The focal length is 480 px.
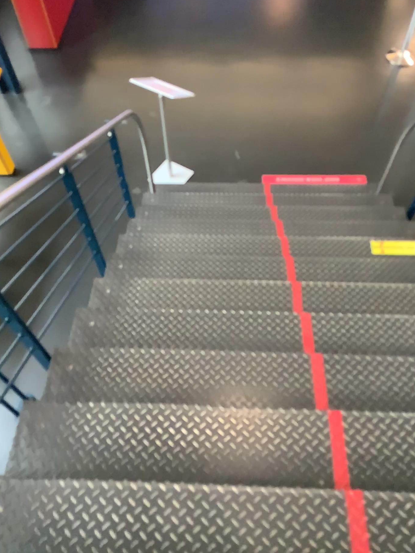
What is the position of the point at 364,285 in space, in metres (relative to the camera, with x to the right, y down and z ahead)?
(0.88, 0.05, 2.68)

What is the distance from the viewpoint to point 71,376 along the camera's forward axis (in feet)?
6.59

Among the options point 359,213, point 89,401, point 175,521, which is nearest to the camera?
point 175,521

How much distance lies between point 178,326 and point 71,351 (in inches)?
20.2

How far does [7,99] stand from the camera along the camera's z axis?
14.9ft

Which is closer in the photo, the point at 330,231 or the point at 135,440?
the point at 135,440

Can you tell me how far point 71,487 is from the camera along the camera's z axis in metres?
1.47

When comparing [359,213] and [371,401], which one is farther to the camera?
[359,213]

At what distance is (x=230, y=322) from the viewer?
2369 millimetres

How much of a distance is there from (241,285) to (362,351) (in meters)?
0.77

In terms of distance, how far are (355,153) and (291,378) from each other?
11.9 feet

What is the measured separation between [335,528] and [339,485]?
0.14m

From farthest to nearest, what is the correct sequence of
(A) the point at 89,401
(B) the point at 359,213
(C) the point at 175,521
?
(B) the point at 359,213, (A) the point at 89,401, (C) the point at 175,521

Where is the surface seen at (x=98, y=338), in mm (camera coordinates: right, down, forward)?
(-520, 293, 2289)

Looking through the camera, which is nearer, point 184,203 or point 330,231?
point 330,231

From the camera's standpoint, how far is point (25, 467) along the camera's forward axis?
63.0 inches

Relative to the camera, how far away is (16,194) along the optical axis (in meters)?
1.61

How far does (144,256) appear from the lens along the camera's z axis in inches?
121

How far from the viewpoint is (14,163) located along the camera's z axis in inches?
184

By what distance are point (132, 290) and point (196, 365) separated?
770mm

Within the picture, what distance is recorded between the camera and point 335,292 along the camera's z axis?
263cm

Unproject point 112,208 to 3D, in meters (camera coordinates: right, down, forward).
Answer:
(-0.84, -0.60, 4.20)

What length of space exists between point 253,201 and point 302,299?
5.19 feet
